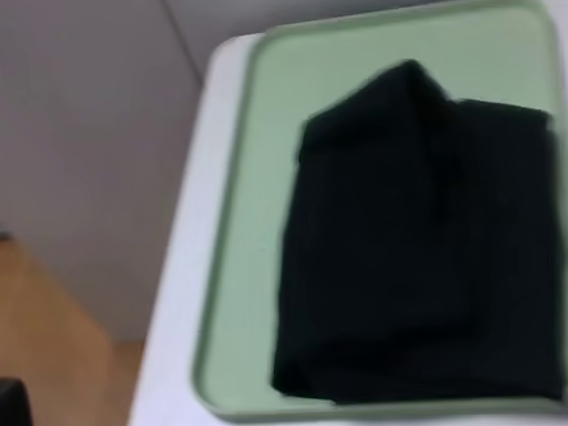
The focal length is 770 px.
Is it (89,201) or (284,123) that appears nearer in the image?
(284,123)

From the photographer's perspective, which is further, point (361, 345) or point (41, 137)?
point (41, 137)

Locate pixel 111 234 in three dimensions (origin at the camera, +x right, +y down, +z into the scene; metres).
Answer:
(-0.239, 0.030, 1.086)

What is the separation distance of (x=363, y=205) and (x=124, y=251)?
2.160 ft

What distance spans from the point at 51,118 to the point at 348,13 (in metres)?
0.366

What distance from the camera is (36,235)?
1106 millimetres

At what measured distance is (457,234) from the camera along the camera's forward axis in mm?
500

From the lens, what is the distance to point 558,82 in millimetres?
616

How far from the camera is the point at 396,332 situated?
18.06 inches

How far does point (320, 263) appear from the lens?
0.507 m

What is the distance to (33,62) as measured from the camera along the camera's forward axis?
32.09 inches

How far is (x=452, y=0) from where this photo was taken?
2.328ft

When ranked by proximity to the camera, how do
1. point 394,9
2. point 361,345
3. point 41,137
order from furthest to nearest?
point 41,137
point 394,9
point 361,345

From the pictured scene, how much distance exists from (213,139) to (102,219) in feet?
1.391

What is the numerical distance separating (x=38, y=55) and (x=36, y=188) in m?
0.251

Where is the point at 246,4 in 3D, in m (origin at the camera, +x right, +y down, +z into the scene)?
(-0.035, -0.197, 0.739)

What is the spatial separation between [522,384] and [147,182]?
62.3 centimetres

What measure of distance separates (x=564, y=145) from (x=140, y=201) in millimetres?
588

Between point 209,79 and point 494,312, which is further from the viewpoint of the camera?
point 209,79

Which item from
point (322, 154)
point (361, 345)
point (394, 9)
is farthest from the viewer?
point (394, 9)

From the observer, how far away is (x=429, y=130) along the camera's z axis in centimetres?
54.1

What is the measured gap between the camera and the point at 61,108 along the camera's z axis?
87.3 centimetres

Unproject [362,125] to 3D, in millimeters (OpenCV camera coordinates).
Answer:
(56, -63, 552)
